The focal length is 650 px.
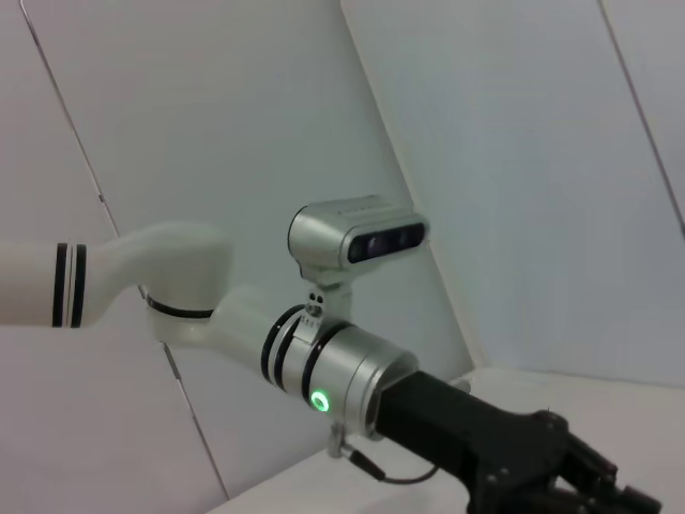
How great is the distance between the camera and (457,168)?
0.83 metres

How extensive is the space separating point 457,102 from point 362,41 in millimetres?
168

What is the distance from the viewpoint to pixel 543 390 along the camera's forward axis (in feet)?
2.50

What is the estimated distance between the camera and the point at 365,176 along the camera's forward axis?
0.86 m

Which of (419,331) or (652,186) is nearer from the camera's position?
(652,186)

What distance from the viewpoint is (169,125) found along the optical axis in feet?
2.51

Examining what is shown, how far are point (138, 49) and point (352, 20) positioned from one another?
0.29 metres

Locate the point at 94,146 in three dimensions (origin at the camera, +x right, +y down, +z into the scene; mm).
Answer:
(-285, -126, 730)

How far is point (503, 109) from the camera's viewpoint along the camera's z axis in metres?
0.76

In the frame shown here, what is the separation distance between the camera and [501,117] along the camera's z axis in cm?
76.5

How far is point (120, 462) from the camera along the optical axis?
0.72 meters

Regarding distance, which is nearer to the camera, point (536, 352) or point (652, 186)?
point (652, 186)

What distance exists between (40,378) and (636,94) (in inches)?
26.07

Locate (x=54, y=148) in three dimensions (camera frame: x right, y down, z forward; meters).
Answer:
(-0.322, -0.120, 0.712)

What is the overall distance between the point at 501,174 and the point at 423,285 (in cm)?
19.1

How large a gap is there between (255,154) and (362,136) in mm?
151

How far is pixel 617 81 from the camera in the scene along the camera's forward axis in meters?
0.64

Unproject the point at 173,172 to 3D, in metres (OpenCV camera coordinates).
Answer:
(-0.206, -0.101, 0.763)

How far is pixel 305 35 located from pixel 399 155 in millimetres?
197

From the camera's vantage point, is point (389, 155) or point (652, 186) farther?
point (389, 155)

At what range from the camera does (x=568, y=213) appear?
0.73 m
